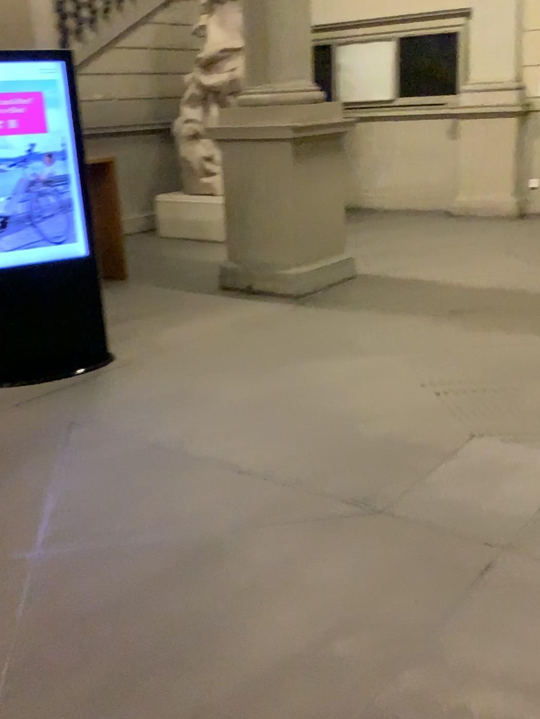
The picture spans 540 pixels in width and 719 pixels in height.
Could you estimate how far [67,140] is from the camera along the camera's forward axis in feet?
15.8

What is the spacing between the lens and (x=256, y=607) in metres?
2.54

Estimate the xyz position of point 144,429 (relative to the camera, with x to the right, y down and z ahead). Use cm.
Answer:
(-61, 34, 399)

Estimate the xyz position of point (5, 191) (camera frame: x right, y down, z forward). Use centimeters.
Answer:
(-150, -96, 464)

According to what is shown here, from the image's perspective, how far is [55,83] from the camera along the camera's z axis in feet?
15.5

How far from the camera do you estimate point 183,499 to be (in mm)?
3255

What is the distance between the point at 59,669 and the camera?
7.58ft

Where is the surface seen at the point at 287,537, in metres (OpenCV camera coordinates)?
(0.06, 0.64, 2.93)

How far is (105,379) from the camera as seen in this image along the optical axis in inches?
188

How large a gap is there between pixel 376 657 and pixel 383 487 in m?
1.05

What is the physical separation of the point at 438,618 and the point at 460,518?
630 millimetres

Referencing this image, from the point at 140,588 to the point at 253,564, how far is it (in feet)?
1.24

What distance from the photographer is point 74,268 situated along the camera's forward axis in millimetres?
4913

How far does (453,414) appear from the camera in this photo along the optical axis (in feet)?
13.1

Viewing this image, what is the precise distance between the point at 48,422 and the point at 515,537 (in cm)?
239

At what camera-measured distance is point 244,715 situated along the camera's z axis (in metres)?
2.10
